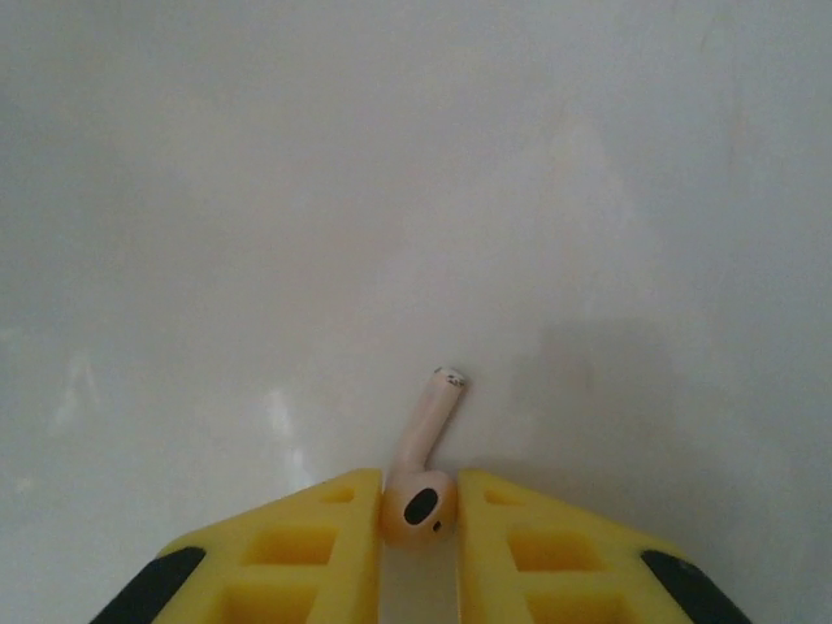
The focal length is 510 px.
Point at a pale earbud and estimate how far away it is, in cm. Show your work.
Location: (420, 497)
Edge pixels: (415, 547), (428, 382)
Size in pixels = √((428 - 415)² + (547 - 382)²) = 166 px
True size ≈ 2.8 cm
Distance = focal length × true size / size in pixels = 510 × 2.8 / 166 = 8.6 cm
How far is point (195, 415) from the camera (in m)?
0.113
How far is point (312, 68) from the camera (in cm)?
11.4
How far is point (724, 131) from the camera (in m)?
0.088
